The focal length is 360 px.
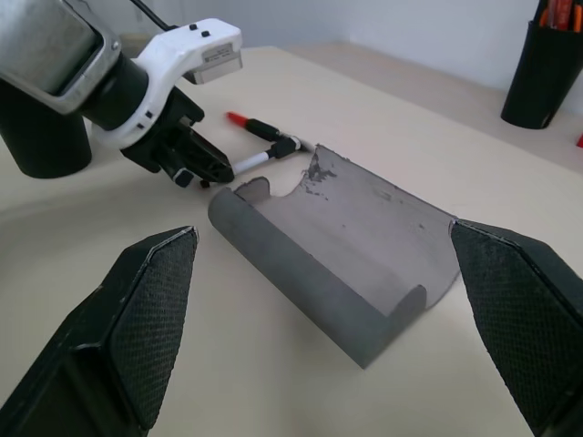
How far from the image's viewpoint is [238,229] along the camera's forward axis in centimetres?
23.7

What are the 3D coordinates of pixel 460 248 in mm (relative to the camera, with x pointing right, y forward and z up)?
(45, 91, -8)

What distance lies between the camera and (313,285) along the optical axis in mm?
200

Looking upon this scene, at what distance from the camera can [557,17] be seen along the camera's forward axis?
0.392 meters

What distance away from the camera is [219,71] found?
24.5cm

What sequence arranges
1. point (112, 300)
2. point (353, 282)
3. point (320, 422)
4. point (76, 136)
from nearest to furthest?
point (112, 300), point (320, 422), point (353, 282), point (76, 136)

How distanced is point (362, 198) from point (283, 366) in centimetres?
13.9

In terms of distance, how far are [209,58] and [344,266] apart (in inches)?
6.43

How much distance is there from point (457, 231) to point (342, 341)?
0.376 ft

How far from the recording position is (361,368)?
0.605 feet

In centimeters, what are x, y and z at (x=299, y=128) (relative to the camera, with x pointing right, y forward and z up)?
(1.6, 41.4, 10.2)

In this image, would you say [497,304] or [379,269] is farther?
[379,269]

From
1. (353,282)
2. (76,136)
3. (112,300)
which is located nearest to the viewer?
(112,300)

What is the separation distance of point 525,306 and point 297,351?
5.54 inches

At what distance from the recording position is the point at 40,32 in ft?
0.568

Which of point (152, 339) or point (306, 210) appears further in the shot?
point (306, 210)

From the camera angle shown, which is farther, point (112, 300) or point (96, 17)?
point (96, 17)

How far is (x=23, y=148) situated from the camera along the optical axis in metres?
0.289

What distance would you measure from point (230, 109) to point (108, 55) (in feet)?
0.851

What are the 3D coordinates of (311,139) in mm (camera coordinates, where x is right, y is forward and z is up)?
(28, 394, 84)

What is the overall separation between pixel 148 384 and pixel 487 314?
7.3 cm

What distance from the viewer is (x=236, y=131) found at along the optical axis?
0.400 m

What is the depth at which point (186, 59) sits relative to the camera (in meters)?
0.224
